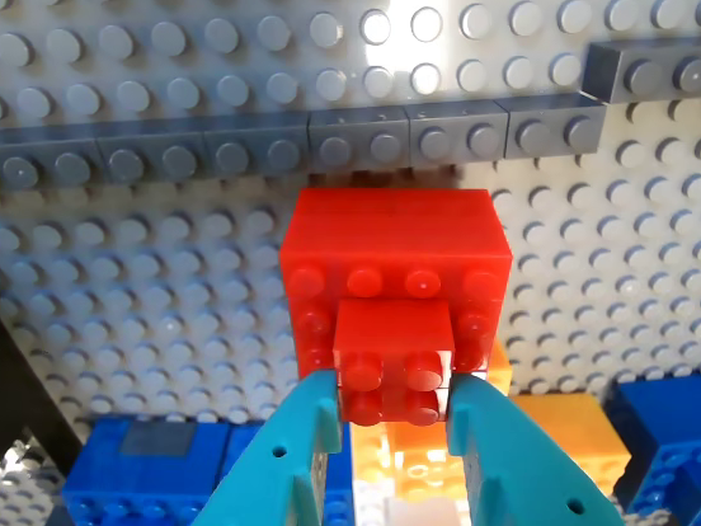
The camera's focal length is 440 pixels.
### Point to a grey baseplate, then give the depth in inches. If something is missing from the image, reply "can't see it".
x=114, y=309, 3.6 inches

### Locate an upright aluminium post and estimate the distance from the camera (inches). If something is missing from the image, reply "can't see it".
can't see it

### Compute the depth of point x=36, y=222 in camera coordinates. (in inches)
3.2

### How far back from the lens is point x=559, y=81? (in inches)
2.7

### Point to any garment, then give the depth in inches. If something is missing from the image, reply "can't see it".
can't see it

